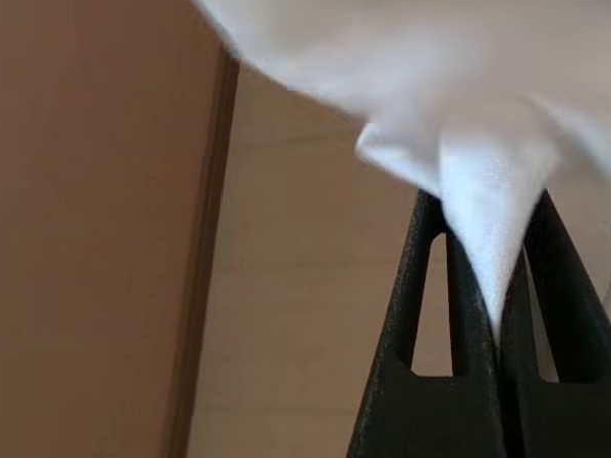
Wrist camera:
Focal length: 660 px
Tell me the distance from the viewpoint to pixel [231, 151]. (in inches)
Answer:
approx. 41.9in
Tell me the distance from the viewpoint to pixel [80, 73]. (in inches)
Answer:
approx. 34.1in
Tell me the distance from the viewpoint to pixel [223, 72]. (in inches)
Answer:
approx. 43.5in
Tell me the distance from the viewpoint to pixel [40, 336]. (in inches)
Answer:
approx. 31.4in
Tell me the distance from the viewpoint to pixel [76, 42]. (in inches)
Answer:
approx. 34.0in
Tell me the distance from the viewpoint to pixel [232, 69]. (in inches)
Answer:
approx. 43.6in
